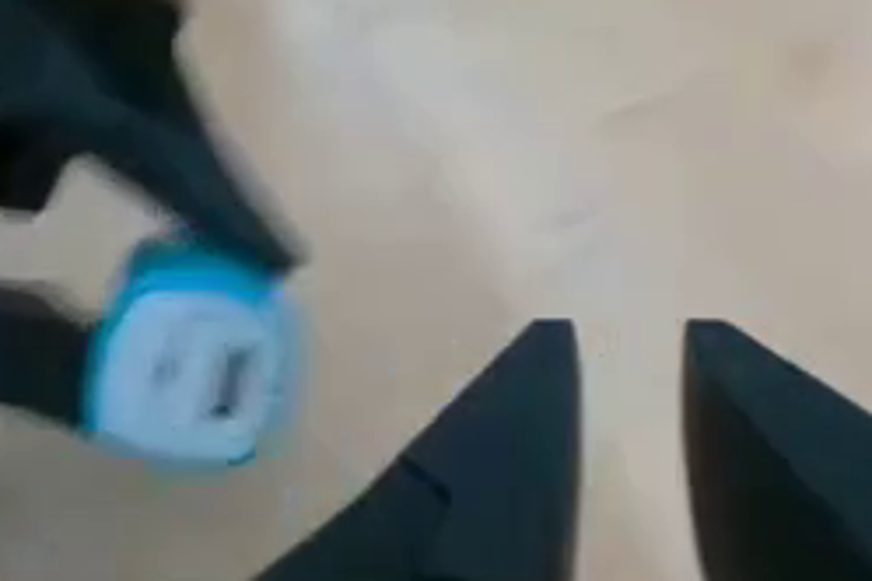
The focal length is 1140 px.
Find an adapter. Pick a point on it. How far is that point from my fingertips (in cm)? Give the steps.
Where the fingertips would meet: at (624, 364), depth ≈ 10.9 cm
Adapter: at (190, 365), depth ≈ 18.2 cm
Forward = object depth - fingertip depth = 18.2 - 10.9 = 7.3 cm
Right of the fingertips ≈ -6.2 cm
Down from the fingertips ≈ 1.3 cm
Total distance = √(forward² + right² + down²) = √(7.3² + (-6.2)² + 1.3²) = 9.7 cm
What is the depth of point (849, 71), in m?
0.330
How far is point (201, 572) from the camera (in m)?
0.229
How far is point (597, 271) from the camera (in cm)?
28.0
